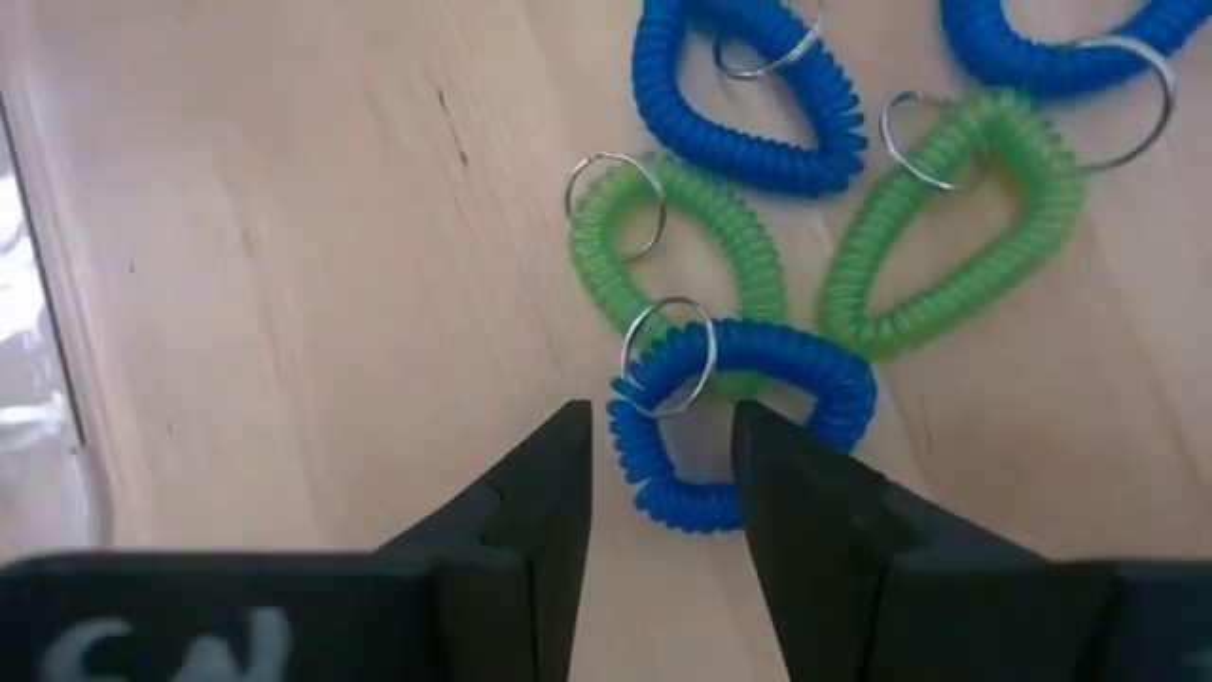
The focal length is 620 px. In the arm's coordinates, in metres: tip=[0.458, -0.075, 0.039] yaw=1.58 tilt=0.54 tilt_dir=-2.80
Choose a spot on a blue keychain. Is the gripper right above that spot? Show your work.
Blue keychain: at (697, 506)
Going straight down, the gripper lands at: (672, 441)
Gap right in the picture ≈ 0.005 m
Gap up in the picture ≈ -0.013 m
Picture right, in the arm's axes = (cos(yaw), sin(yaw)) = (cos(1.58), sin(1.58)) = (-0.009, 1.000)
Picture up, in the arm's axes = (-sin(yaw), cos(yaw)) = (-1.000, -0.009)
Move = gap right × picture right + gap up × picture up = 0.005 × (-0.009, 1.000) + (-0.013) × (-1.000, -0.009) = (0.013, 0.005) m
Target = tip + move = (0.458, -0.075) + (0.013, 0.005) = (0.471, -0.070) m
Length of the move = √(0.013² + 0.005²) = 0.014 m
Lined up (within 0.02 m)? 0.014 < 0.02, so yes
